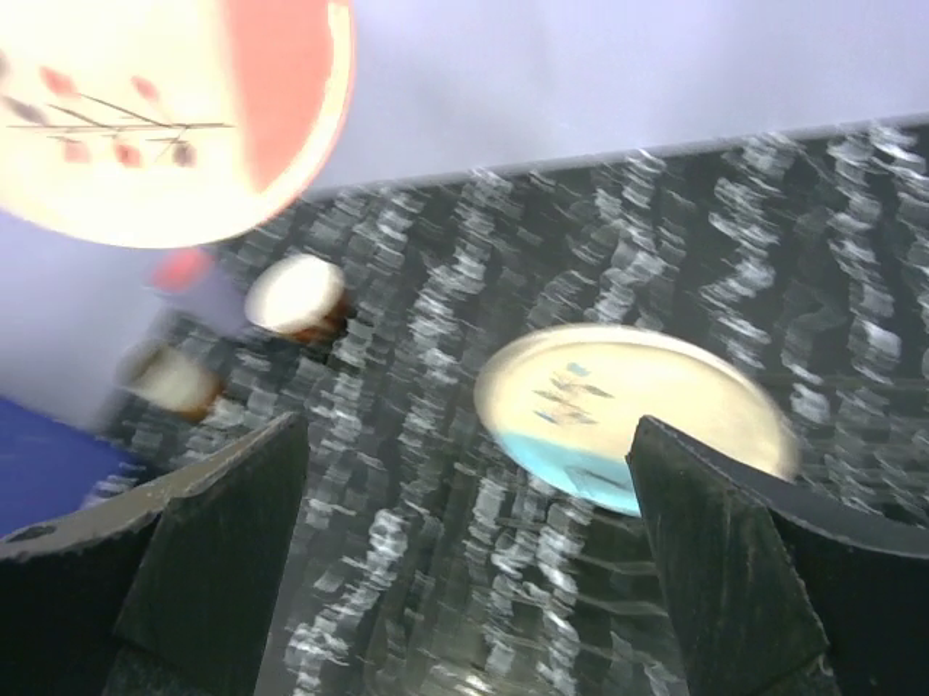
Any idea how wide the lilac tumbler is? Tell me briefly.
About 7.7cm across.
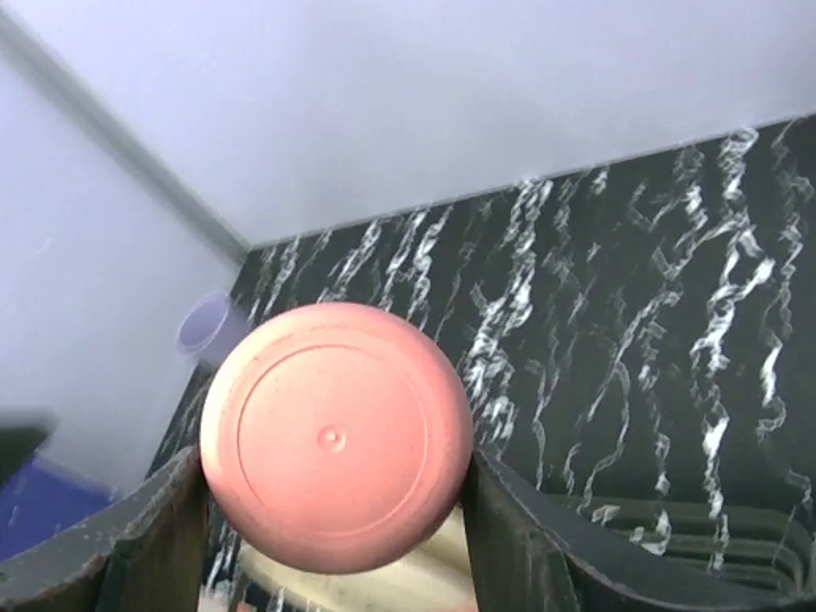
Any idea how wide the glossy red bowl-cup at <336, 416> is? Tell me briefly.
About 5.4cm across.
